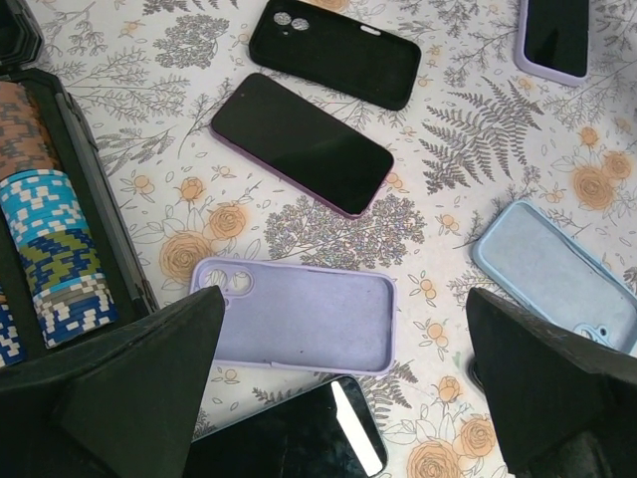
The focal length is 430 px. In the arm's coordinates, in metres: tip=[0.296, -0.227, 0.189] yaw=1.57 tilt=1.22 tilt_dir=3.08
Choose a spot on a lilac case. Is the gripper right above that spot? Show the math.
Lilac case: at (310, 321)
Where the gripper would land: (301, 349)
Offset right in the image ≈ 0.006 m
Offset up in the image ≈ 0.021 m
Image right, in the arm's axes = (cos(yaw), sin(yaw)) = (cos(1.57), sin(1.57)) = (0.001, 1.000)
Image up, in the arm's axes = (-sin(yaw), cos(yaw)) = (-1.000, 0.001)
Move = offset right × image right + offset up × image up = 0.006 × (0.001, 1.000) + 0.021 × (-1.000, 0.001) = (-0.021, 0.006) m
New position = tip + move = (0.296, -0.227) + (-0.021, 0.006) = (0.275, -0.221) m
Distance to move = √((-0.021)² + 0.006²) = 0.022 m
Lined up (within 0.02 m)? 0.022 ≥ 0.02, so no
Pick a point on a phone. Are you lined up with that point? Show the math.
Phone: at (298, 141)
Where the gripper would land: (301, 349)
Offset right in the image ≈ -0.010 m
Offset up in the image ≈ 0.167 m
Image right, in the arm's axes = (cos(yaw), sin(yaw)) = (cos(1.57), sin(1.57)) = (0.001, 1.000)
Image up, in the arm's axes = (-sin(yaw), cos(yaw)) = (-1.000, 0.001)
Move = offset right × image right + offset up × image up = -0.010 × (0.001, 1.000) + 0.167 × (-1.000, 0.001) = (-0.167, -0.010) m
New position = tip + move = (0.296, -0.227) + (-0.167, -0.010) = (0.129, -0.237) m
Distance to move = √((-0.167)² + (-0.010)²) = 0.167 m
Lined up (within 0.02 m)? 0.167 ≥ 0.02, so no
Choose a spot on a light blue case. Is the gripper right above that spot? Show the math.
Light blue case: at (558, 281)
Where the gripper would land: (301, 349)
Offset right in the image ≈ 0.217 m
Offset up in the image ≈ 0.060 m
Image right, in the arm's axes = (cos(yaw), sin(yaw)) = (cos(1.57), sin(1.57)) = (0.001, 1.000)
Image up, in the arm's axes = (-sin(yaw), cos(yaw)) = (-1.000, 0.001)
Move = offset right × image right + offset up × image up = 0.217 × (0.001, 1.000) + 0.060 × (-1.000, 0.001) = (-0.060, 0.217) m
New position = tip + move = (0.296, -0.227) + (-0.060, 0.217) = (0.236, -0.010) m
Distance to move = √((-0.060)² + 0.217²) = 0.225 m
Lined up (within 0.02 m)? 0.225 ≥ 0.02, so no
